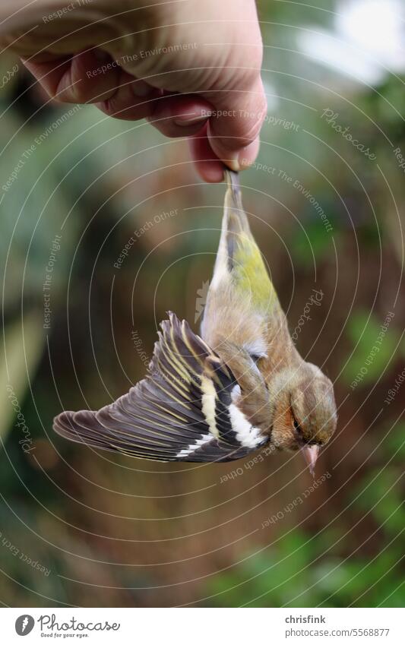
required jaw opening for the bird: 9 centimeters
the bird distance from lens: 43 centimeters
